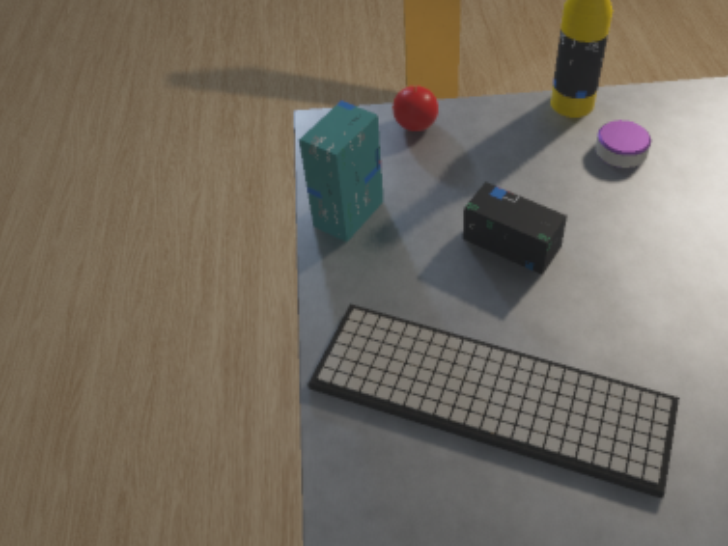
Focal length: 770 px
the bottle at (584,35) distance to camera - 45 inches
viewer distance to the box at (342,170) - 40 inches
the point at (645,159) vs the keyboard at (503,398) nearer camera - the keyboard at (503,398)
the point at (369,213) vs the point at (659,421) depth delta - 10 inches
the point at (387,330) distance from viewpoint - 40 inches
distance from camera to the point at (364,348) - 39 inches
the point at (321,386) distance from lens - 38 inches
